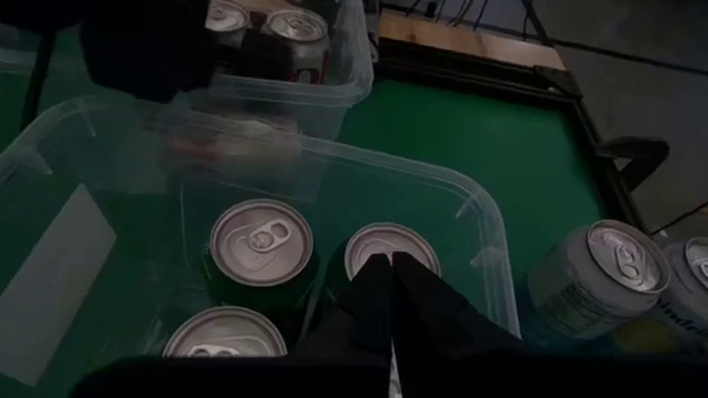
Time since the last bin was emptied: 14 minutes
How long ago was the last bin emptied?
It was emptied 14 minutes ago.
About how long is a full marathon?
About 42 kilometres
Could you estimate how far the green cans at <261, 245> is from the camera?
0.214 m
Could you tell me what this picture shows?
A dim view of a green work surface with clear plastic bins holding drink cans, more cans standing to the right, and a dark gripper at the bottom.
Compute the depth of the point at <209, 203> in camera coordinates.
0.280 m
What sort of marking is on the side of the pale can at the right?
Printed lettering
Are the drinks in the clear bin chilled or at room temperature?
I can't tell their temperature from a photo.
